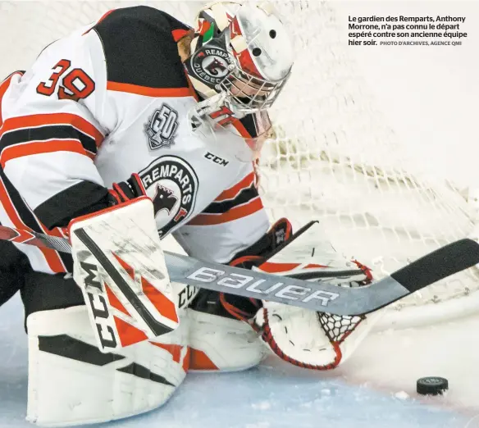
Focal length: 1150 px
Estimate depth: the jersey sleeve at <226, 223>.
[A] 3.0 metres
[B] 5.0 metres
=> A
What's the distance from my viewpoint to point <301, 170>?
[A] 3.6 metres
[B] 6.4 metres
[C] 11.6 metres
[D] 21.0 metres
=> A
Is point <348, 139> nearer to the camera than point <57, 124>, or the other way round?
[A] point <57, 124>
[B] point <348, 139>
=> A
